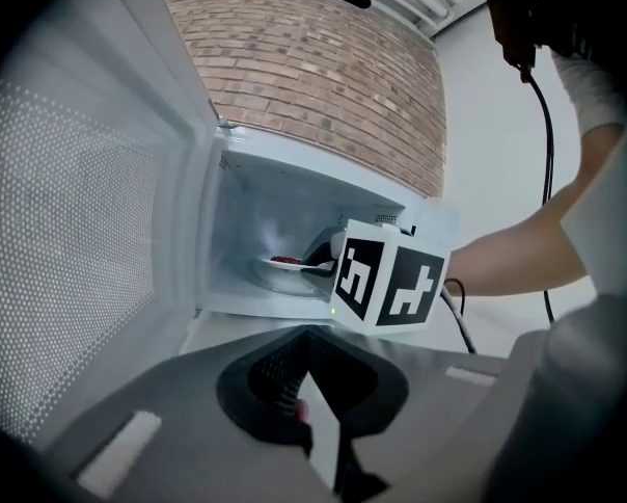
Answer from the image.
When you look at this picture and think about how far things are from the camera, which would you say is nearer, point (193,256) or the plate @ (294,266)? Reply in plain English. -> Point (193,256).
Report the depth value at point (328,177). Reply in plain English. -> Around 18.5 cm.
Tell me the distance from the viewpoint to point (374,162). Reply in plain English. -> I'd say 53.7 cm.
I'd like the distance from the camera to point (235,320). Reply in plain English. -> 19.9 cm from the camera.
Tell which is farther away: point (350,185) or point (201,139). Reply in plain English. -> point (350,185)
Estimate, in the real 3D scene, the distance from point (328,177) to the plate @ (294,266). Reply in plain English. -> Around 14.8 cm.
Estimate how far from the lens point (335,190) is. Reply in plain English. -> Roughly 23.6 cm.
what's the real distance point (193,256) to point (235,320)
Reply in plain English. -> The distance is about 10.8 cm.
